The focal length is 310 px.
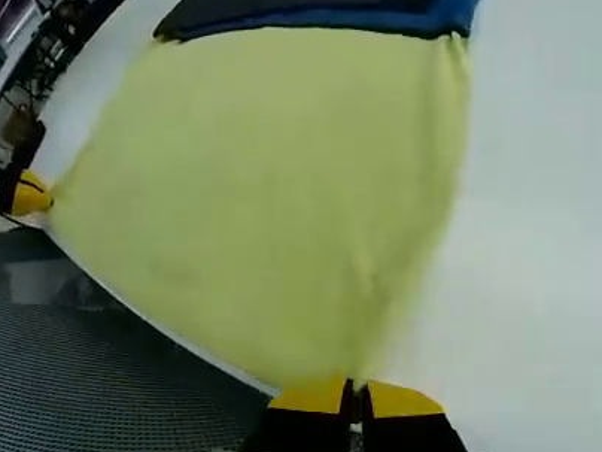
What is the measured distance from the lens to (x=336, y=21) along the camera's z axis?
21.8 cm

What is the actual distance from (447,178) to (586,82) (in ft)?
0.488

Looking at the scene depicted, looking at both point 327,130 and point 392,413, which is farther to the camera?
point 327,130

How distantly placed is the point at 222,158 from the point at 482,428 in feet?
0.718

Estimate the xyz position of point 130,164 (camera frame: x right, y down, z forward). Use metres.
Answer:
(-0.149, -0.053, 0.241)

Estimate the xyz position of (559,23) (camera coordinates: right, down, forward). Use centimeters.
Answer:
(21.3, -18.4, 15.9)

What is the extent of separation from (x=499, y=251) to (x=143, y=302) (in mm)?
218

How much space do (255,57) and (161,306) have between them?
20.1 cm

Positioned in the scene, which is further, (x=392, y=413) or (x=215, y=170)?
(x=215, y=170)

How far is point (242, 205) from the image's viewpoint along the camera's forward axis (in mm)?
187

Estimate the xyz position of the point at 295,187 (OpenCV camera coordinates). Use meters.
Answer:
(-0.003, -0.022, 0.179)

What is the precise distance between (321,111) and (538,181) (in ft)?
0.452

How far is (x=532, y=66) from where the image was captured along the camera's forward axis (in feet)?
0.511

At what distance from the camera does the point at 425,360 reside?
0.129 m

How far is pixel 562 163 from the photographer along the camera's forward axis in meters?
0.132

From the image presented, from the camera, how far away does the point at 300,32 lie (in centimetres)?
22.8

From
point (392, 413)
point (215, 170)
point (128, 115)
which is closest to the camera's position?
point (392, 413)

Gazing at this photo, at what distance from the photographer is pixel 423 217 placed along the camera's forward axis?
150 mm

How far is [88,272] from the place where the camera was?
0.224m

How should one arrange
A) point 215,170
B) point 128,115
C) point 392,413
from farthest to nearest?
point 128,115, point 215,170, point 392,413

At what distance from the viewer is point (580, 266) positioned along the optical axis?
114 millimetres

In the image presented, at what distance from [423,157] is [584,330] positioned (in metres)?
0.130

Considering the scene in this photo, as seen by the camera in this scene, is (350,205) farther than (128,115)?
No
